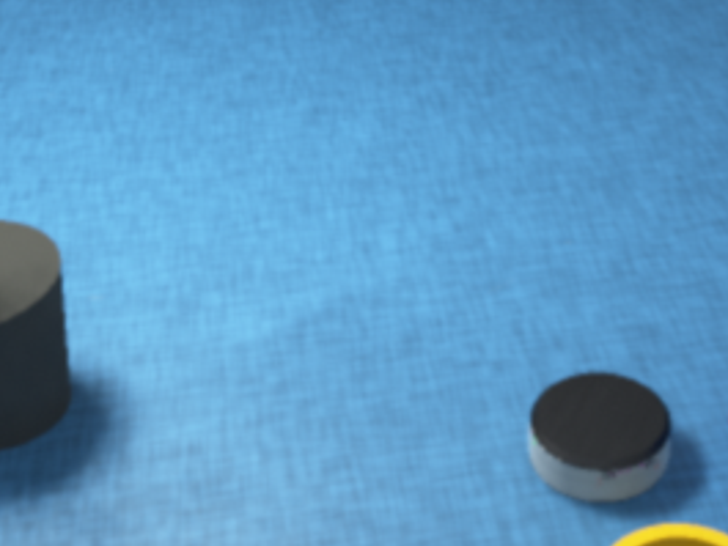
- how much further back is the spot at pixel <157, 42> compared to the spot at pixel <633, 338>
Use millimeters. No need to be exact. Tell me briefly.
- by 397 millimeters
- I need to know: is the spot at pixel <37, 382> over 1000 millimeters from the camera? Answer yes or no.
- no
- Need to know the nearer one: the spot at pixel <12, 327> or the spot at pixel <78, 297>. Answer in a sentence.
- It looks like the spot at pixel <12, 327> is nearer.
